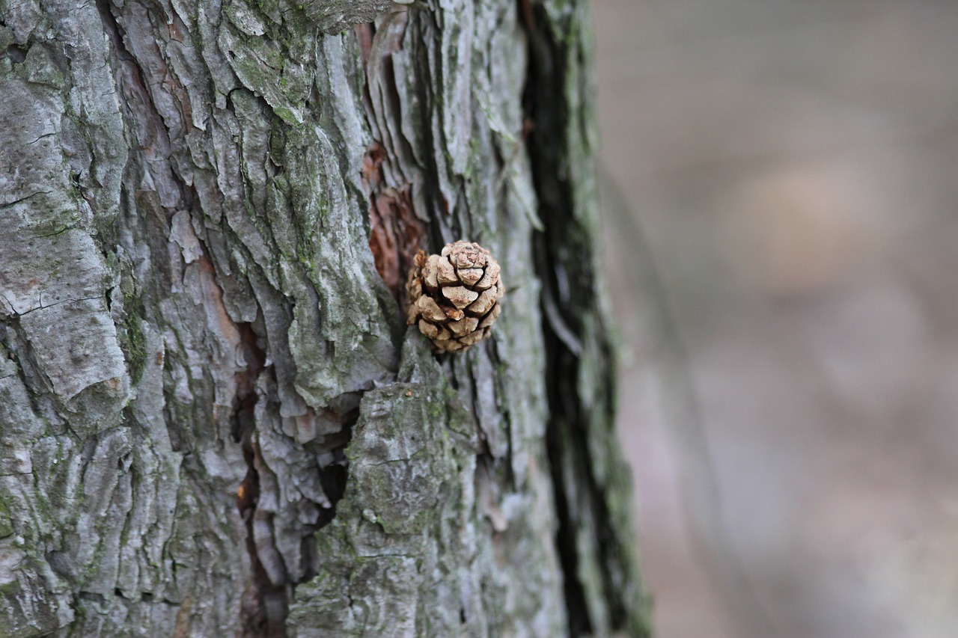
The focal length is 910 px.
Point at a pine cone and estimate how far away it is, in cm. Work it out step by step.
Position in the image: (454, 295)
Edge pixels: (443, 351), (465, 241)
Apparent size = √((465 - 443)² + (351 - 241)²) = 112 px
Physical size ≈ 3.6 cm
Distance = focal length · physical size / apparent size = 910 · 3.6 / 112 = 29.2 cm
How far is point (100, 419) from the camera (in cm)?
28.4
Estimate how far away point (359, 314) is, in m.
0.297
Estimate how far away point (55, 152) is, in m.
0.267
